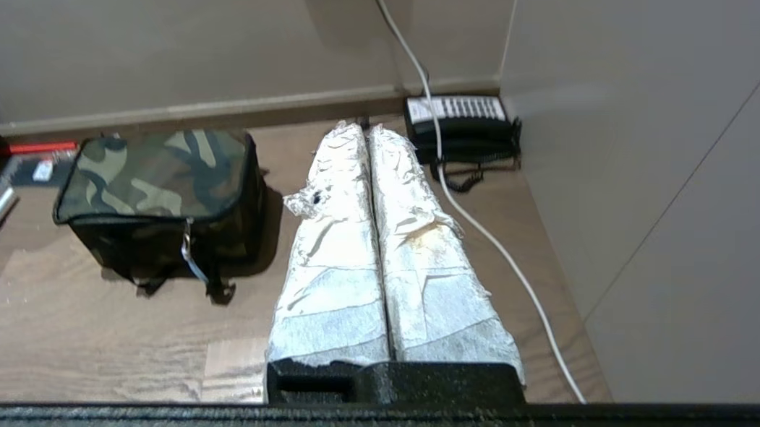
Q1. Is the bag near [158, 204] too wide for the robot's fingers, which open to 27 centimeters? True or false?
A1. True.

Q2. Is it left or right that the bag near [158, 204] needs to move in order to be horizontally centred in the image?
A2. Right.

